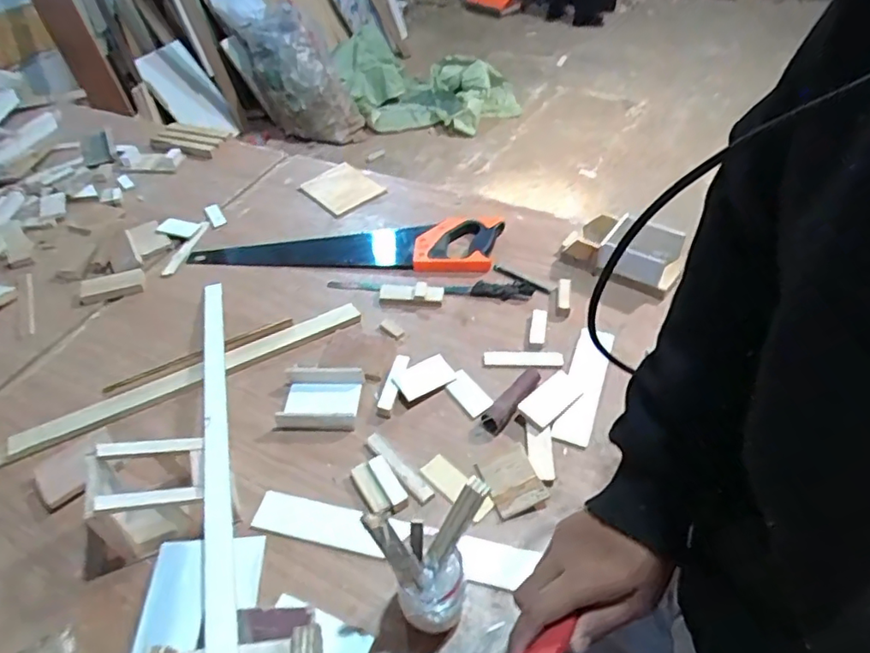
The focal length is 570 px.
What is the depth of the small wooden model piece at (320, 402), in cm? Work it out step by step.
Edges: (276, 413), (357, 413)
Actual span ≈ 10.4 cm
Apparent span = 357 − 276 = 81 px
Distance from the camera = focal length × actual span ÷ apparent span = 570 × 10.4 ÷ 81 = 73.2 cm
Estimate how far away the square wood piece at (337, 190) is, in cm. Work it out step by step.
Edges: (299, 187), (386, 190)
Actual span ≈ 16.4 cm
Apparent span = √((386 − 299)² + (190 − 187)²) = 87 px
Distance from the camera = focal length × actual span ÷ apparent span = 570 × 16.4 ÷ 87 = 107.4 cm
